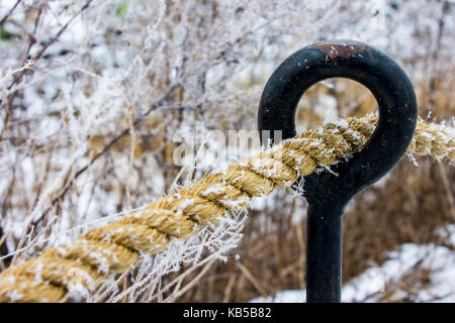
Between the spot at (135, 218) and the spot at (335, 123), the one that lies farther from the camera is the spot at (335, 123).
Along the camera's viewing axis, the black painted iron is 36 centimeters out.
Going straight from the spot at (265, 108) to the black painted iron at (361, 162) covers 7 centimeters.
The Euclidean distance from the spot at (283, 175) to the spot at (335, 123) measures 6 centimeters.
The depth of the spot at (265, 108) is 36 centimeters.
The range from the camera to the spot at (283, 175) is 34 centimeters.
